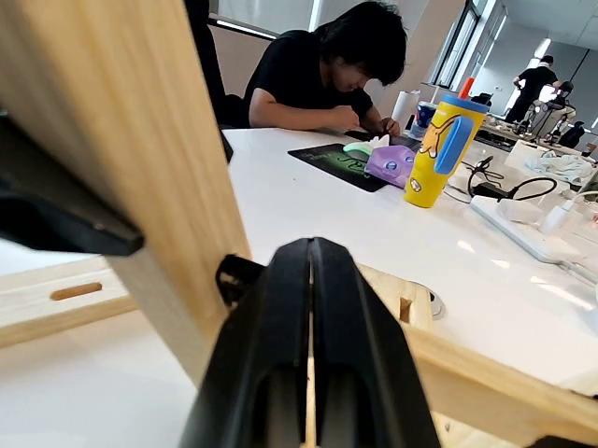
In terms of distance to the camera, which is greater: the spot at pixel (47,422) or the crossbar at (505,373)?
the spot at pixel (47,422)

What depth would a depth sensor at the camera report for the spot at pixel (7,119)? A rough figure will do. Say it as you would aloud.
three inches

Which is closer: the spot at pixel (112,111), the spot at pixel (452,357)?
the spot at pixel (112,111)

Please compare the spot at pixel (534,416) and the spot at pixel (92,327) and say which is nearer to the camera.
the spot at pixel (534,416)

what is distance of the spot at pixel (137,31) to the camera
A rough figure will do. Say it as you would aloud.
three inches

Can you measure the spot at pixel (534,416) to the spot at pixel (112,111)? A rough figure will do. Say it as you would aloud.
six inches

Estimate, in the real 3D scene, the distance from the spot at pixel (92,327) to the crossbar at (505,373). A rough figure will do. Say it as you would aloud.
ten inches

